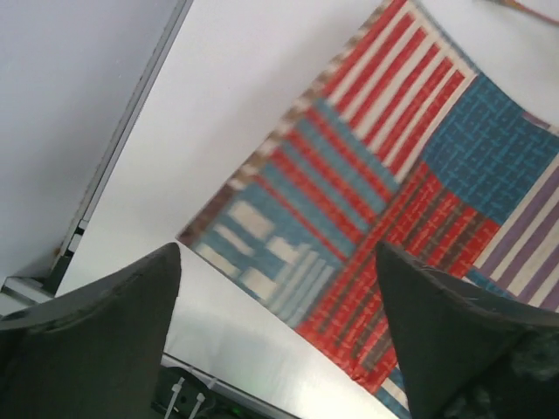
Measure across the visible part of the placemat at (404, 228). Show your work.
Physical size ~ 30.8 cm
Edges: (308, 340), (513, 102)
Apparent size = sqrt((513 - 308)**2 + (340 - 102)**2) = 314 px
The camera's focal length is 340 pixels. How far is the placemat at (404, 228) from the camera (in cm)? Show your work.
Depth = focal length * physical size / apparent size = 340 * 30.8 / 314 = 33.4 cm
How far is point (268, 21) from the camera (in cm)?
41.4
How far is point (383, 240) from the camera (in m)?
0.321
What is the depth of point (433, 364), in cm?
9.6
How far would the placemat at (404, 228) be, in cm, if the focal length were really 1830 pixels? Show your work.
Depth = focal length * physical size / apparent size = 1830 * 30.8 / 314 = 179.5 cm
